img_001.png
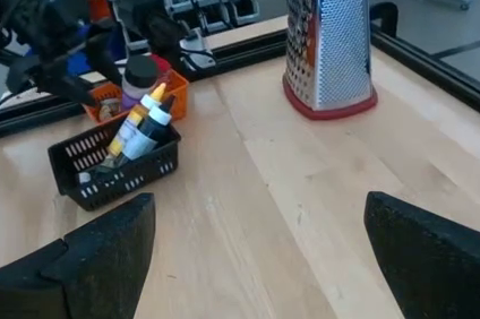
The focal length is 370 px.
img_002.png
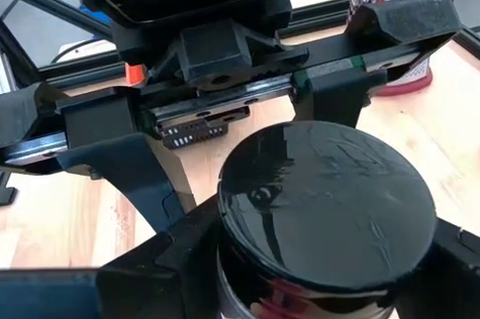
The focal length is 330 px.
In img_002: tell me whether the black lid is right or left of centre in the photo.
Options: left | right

right

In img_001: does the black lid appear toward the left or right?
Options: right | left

left

